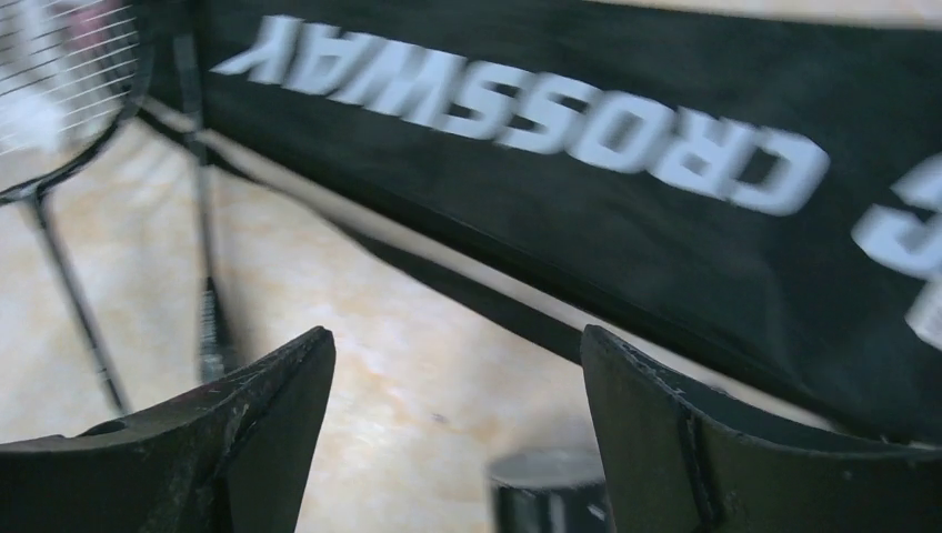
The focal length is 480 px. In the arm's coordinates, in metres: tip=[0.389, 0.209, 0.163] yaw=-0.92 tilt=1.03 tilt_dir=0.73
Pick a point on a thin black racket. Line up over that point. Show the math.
Thin black racket: pixel (77, 47)
Where the gripper would land: (493, 339)
Gap right in the image ~ -0.289 m
Gap up in the image ~ 0.200 m
Image right, in the arm's axes = (cos(yaw), sin(yaw)) = (cos(-0.92), sin(-0.92)) = (0.606, -0.796)
Image up, in the arm's axes = (-sin(yaw), cos(yaw)) = (0.796, 0.606)
Move = gap right * image right + gap up * image up = -0.289 * (0.606, -0.796) + 0.200 * (0.796, 0.606) = (-0.016, 0.351) m
Target = tip + move = (0.389, 0.209) + (-0.016, 0.351) = (0.373, 0.560) m
Distance to move = sqrt((-0.016)**2 + 0.351**2) = 0.351 m
Lined up to begin with (within 0.02 m)? 0.351 >= 0.02, so no
